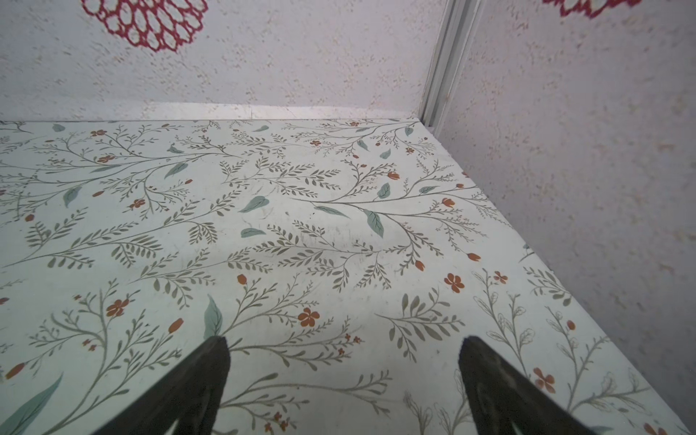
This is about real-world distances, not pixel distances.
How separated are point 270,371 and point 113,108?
475 millimetres

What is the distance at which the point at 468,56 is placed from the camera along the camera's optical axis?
0.399 meters

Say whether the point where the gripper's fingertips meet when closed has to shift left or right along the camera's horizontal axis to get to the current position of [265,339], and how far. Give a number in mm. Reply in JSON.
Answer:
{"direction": "left", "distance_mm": 55}

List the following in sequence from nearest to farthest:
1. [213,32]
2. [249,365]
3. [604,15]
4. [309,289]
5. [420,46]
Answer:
[249,365] → [309,289] → [604,15] → [213,32] → [420,46]

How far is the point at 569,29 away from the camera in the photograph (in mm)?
255

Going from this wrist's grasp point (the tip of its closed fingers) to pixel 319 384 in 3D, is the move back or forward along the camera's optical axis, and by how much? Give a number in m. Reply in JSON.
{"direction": "forward", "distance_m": 0.059}

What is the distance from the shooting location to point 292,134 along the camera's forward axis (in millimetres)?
376

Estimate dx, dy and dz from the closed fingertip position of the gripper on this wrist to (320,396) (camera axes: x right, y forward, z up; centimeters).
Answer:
(-1.5, 5.4, -5.6)

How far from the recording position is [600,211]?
0.779 ft

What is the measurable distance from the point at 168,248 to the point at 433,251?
0.242m

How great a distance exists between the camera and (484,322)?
0.190 metres

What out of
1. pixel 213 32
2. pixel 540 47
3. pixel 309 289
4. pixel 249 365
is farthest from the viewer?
pixel 213 32

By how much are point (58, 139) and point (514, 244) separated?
0.570 meters

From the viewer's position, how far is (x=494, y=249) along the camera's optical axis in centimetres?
24.1

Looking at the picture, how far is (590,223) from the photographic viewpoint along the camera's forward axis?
0.245 metres

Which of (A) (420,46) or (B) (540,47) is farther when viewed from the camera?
(A) (420,46)

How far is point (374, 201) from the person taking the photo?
0.923 feet

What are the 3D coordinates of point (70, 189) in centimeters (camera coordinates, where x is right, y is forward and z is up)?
(-29.2, 25.6, 2.3)

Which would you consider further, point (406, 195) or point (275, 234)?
point (406, 195)

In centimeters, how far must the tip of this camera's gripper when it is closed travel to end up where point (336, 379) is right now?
7.9

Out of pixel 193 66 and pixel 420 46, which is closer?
pixel 193 66

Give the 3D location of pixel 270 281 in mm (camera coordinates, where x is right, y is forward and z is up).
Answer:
(-62, 200, -54)

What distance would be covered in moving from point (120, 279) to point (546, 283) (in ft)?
1.175

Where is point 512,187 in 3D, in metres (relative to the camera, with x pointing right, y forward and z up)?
(0.227, 0.331, 0.031)

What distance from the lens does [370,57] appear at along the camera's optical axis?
0.422m

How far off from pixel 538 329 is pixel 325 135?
33.1cm

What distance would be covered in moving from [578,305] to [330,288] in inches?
8.26
